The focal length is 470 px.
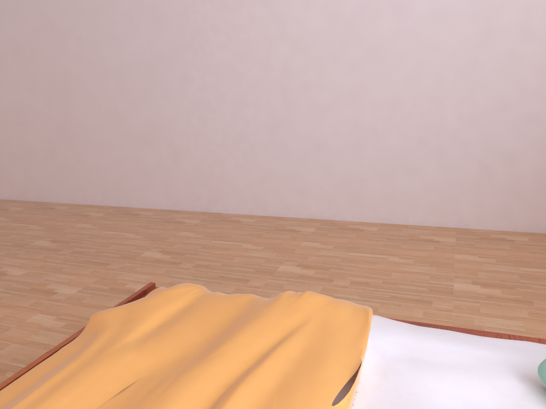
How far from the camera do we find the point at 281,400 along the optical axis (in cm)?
86

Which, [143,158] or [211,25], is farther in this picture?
[143,158]

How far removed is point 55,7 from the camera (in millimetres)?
3464

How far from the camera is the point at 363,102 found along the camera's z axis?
2839mm

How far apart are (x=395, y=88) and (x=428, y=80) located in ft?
0.62

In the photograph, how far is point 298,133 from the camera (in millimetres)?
3037

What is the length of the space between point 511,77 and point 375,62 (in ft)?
2.39

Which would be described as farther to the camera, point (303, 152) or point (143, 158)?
point (143, 158)

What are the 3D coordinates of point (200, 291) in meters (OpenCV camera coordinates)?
(-0.21, 0.25, 1.38)

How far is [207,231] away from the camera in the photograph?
9.78 ft

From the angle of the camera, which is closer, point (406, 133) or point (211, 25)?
point (406, 133)

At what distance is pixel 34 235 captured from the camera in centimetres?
308

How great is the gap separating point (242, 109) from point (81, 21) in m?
1.40

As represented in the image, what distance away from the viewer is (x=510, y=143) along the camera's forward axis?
8.56ft

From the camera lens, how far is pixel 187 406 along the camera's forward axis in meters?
0.86

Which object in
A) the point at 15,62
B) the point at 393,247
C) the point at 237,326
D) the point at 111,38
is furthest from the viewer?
the point at 15,62

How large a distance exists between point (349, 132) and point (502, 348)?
6.65 feet

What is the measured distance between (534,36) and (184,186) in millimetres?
2354

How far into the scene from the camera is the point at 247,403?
86 centimetres

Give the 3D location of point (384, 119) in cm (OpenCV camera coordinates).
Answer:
(67, -51, 282)

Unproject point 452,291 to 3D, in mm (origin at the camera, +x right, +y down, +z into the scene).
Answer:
(765, 370, 2017)

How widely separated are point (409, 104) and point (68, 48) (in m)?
2.50

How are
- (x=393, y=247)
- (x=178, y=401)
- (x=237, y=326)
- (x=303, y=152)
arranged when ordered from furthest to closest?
1. (x=303, y=152)
2. (x=393, y=247)
3. (x=237, y=326)
4. (x=178, y=401)
